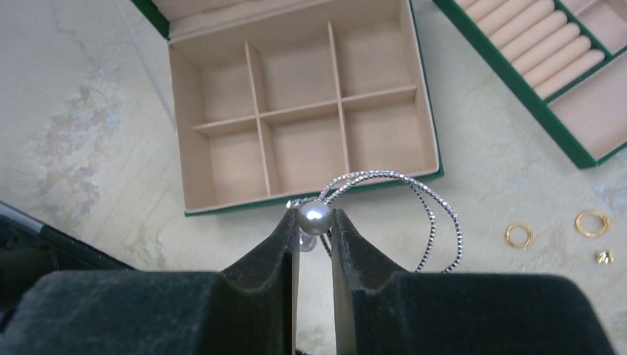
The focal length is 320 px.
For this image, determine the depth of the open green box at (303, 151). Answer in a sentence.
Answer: I'd estimate 33.0 cm.
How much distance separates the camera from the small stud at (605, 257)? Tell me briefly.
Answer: Depth: 27.9 cm.
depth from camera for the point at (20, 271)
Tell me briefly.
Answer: 32.4 cm or so.
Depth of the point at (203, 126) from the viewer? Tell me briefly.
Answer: Approximately 31.7 cm.
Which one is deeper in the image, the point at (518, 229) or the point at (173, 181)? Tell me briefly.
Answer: The point at (173, 181), by depth.
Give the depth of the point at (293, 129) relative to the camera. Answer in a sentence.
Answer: Its depth is about 33.3 cm.
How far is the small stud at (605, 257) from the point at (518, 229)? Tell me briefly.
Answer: Straight line: 7.2 cm.
